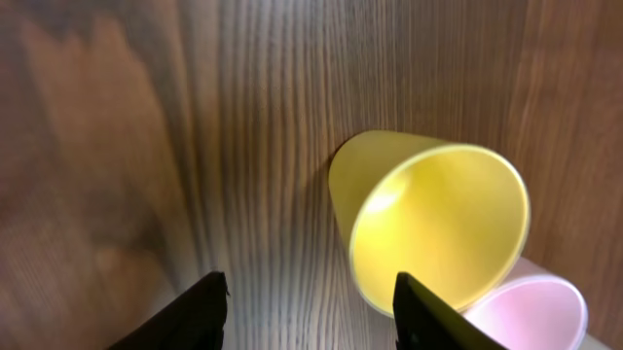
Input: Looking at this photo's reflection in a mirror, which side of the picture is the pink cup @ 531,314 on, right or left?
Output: left
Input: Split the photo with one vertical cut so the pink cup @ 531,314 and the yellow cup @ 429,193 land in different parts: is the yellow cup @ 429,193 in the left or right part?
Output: left
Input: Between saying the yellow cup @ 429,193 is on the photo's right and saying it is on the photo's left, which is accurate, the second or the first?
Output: the first
